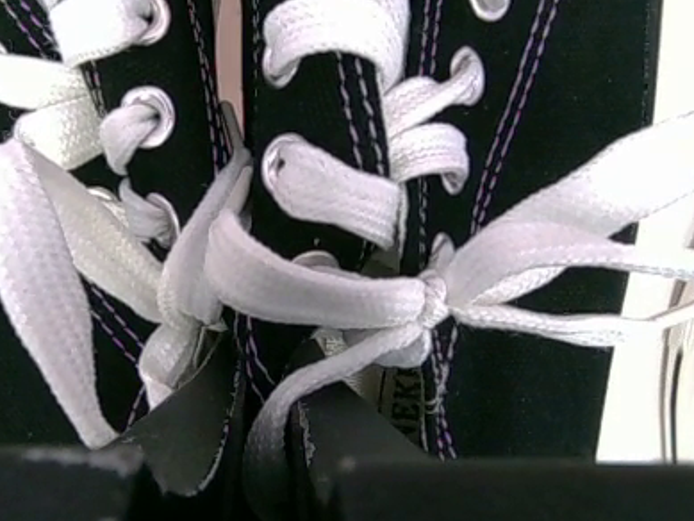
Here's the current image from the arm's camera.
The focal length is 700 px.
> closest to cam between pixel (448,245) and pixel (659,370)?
pixel (448,245)
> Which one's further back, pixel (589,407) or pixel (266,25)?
pixel (589,407)
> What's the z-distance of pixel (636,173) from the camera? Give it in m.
0.099 m
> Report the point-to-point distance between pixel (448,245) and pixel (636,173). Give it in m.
0.028 m
